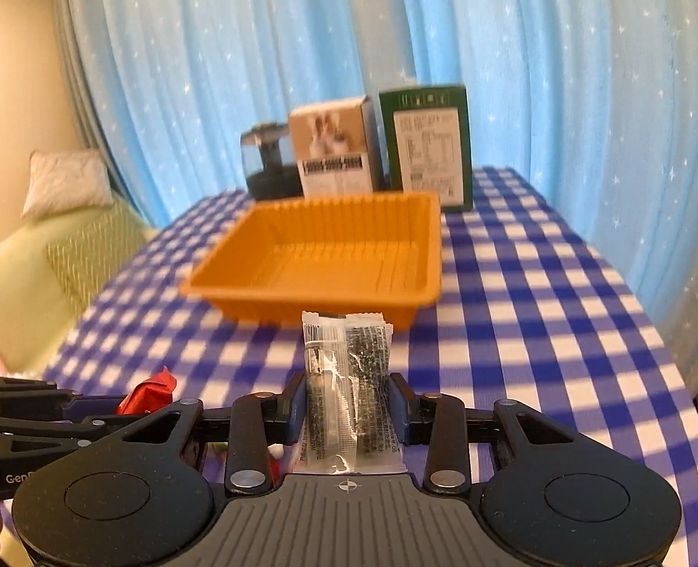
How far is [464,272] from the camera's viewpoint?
15.54 inches

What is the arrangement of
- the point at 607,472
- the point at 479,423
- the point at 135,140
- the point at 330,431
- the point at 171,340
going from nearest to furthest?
1. the point at 607,472
2. the point at 479,423
3. the point at 330,431
4. the point at 171,340
5. the point at 135,140

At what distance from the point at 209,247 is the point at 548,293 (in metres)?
0.533

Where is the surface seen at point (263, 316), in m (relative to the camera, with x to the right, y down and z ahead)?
(-0.094, 0.036, 0.366)

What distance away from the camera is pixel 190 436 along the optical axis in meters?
0.070

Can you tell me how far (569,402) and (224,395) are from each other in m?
0.313

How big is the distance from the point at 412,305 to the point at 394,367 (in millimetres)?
63

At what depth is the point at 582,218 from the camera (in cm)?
71.7

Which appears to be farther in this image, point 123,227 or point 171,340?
point 123,227

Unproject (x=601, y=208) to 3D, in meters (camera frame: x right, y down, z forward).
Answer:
(0.633, -0.197, 0.671)

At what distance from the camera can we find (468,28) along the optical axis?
21.67 inches

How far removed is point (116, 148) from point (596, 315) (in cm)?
171.2

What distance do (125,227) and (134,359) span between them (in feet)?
3.579

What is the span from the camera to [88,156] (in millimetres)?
1156

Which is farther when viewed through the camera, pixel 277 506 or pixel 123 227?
pixel 123 227

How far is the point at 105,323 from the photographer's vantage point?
43.7 cm

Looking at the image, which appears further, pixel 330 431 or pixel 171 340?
pixel 171 340

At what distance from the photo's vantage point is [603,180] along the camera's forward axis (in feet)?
2.072

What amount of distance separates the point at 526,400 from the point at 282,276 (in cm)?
33.0

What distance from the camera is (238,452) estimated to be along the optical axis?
0.064 m

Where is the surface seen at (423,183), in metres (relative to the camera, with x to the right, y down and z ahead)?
(0.114, -0.154, 0.501)

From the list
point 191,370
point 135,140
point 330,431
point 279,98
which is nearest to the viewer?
point 330,431

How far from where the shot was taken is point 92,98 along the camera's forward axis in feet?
3.449
